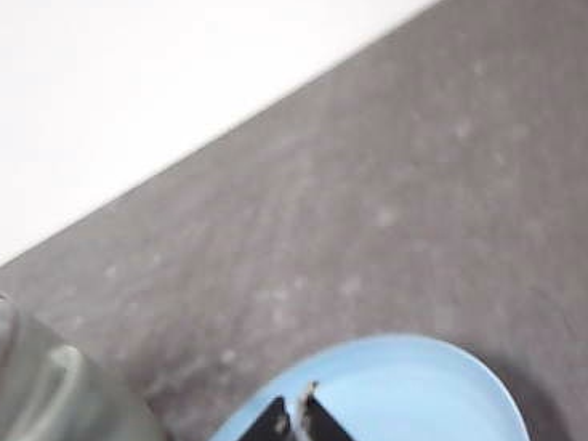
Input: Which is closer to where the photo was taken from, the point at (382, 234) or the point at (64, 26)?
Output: the point at (382, 234)
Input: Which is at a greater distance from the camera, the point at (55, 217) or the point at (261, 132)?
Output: the point at (55, 217)
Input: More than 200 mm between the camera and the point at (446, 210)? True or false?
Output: true
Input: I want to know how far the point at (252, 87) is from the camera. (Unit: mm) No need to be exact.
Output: 847 mm
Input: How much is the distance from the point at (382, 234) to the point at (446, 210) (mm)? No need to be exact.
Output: 48 mm
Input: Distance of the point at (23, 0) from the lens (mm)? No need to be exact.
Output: 824 mm
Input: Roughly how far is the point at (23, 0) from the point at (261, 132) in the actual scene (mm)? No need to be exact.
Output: 304 mm
